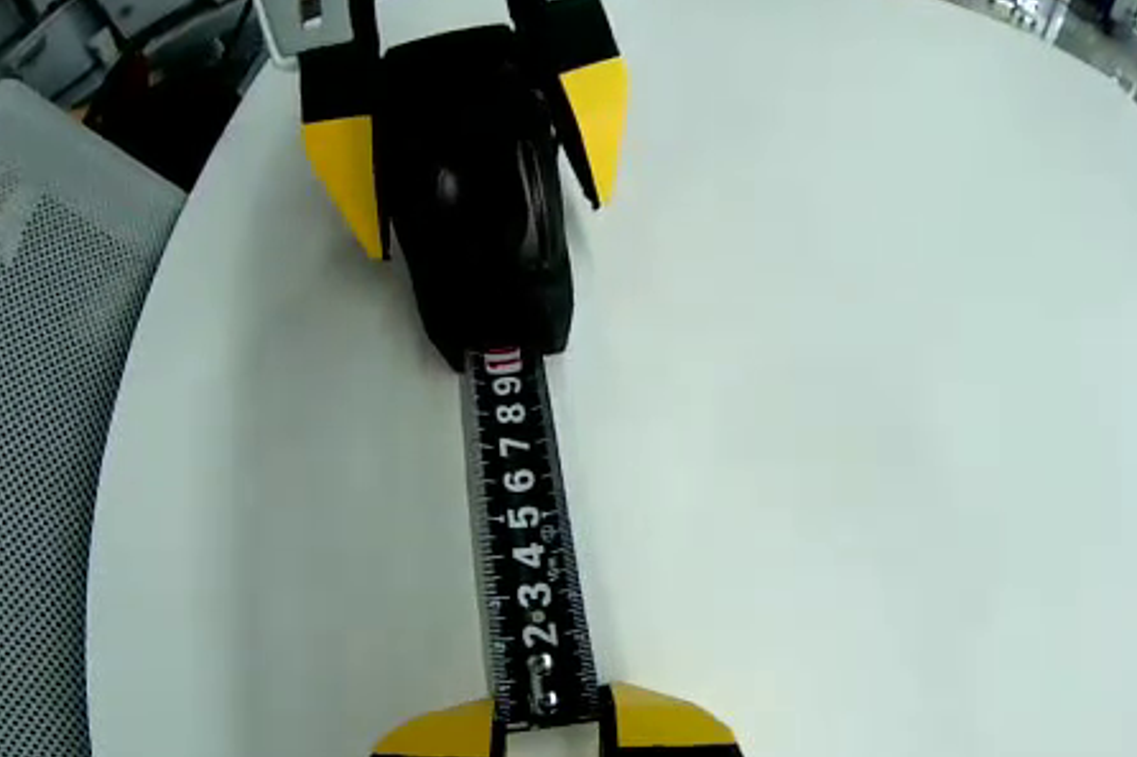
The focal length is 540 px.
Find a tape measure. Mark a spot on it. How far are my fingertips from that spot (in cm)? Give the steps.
Where the fingertips would meet: pixel (576, 690), depth: about 12.5 cm
Tape measure: pixel (536, 635), depth: about 11.8 cm
Ahead = object depth - fingertip depth = 11.8 - 12.5 = -0.7 cm
Right of the fingertips: about -1.0 cm
Down from the fingertips: about -1.8 cm
Distance = sqrt(ahead^2 + right^2 + down^2) = sqrt((-0.7)^2 + (-1.0)^2 + (-1.8)^2) = 2.2 cm
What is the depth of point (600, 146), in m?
0.143
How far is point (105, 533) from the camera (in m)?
0.154
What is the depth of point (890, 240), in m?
0.178
